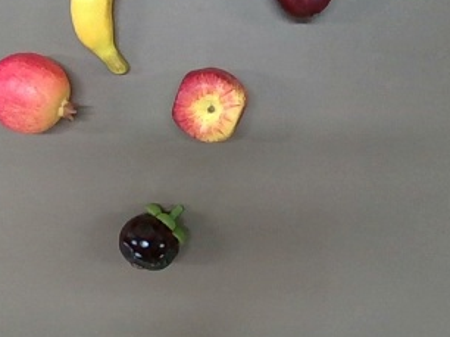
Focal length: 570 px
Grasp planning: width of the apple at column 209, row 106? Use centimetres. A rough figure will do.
about 6cm
